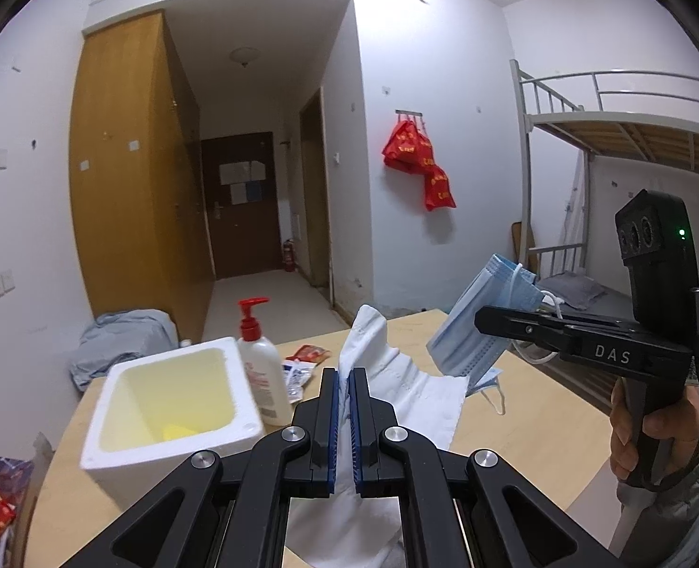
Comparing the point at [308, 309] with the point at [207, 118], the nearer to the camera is the point at [308, 309].
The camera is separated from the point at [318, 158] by eight feet.
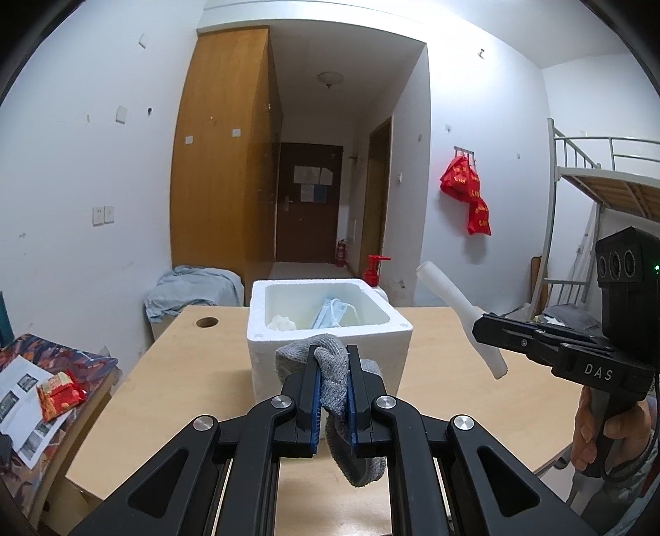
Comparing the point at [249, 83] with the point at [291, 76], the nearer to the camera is the point at [249, 83].
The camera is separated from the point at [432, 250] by six feet.
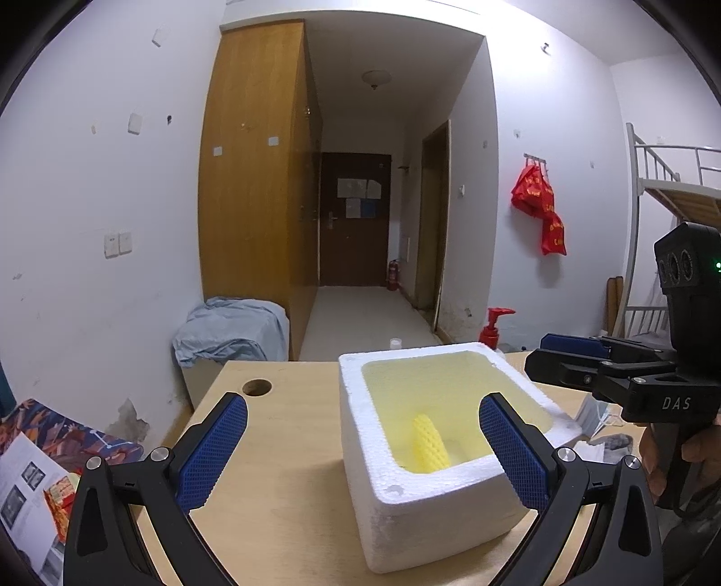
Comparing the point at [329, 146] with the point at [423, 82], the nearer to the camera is the point at [423, 82].
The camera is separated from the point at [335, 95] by eight feet.
